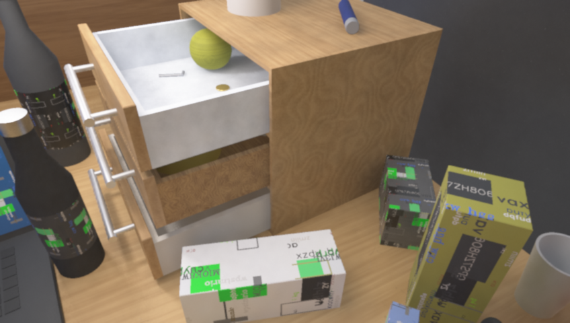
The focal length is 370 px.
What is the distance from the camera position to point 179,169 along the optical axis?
0.513m

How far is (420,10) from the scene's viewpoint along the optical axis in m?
1.025

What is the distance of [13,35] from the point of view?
1.818ft

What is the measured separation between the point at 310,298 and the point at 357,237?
14.7 cm

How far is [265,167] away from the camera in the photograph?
1.594 ft

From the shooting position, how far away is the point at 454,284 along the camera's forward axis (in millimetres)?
390

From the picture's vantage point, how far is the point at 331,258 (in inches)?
17.19

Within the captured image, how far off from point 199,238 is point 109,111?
7.67 inches

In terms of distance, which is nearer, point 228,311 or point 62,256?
point 228,311

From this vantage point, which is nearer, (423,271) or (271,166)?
(423,271)

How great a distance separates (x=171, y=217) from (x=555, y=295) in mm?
454

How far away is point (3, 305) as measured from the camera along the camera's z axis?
0.446 meters

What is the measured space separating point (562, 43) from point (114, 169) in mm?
865

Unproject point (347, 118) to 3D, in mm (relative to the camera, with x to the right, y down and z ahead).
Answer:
(86, -59, 504)

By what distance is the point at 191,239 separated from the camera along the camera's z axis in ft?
1.581

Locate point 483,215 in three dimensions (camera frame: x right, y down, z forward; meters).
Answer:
(0.178, 0.049, 0.332)

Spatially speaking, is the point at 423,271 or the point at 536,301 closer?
the point at 423,271
